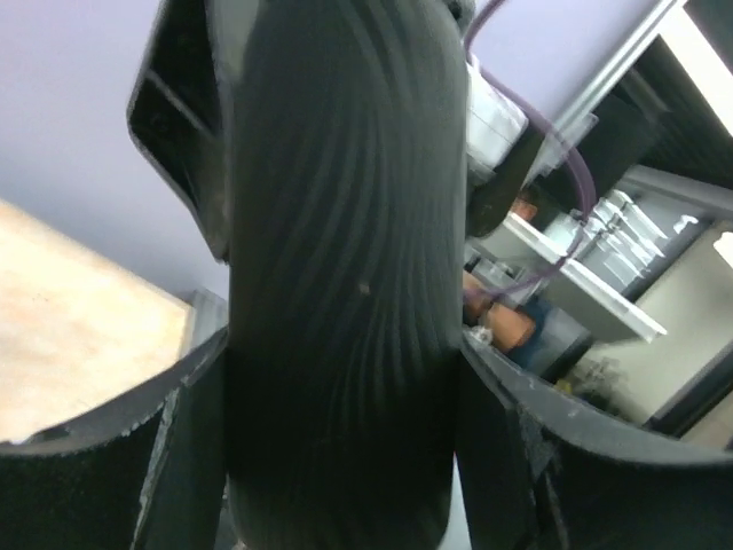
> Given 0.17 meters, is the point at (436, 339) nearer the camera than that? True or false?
True.
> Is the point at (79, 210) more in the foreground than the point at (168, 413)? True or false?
False.
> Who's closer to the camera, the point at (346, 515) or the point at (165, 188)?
The point at (346, 515).
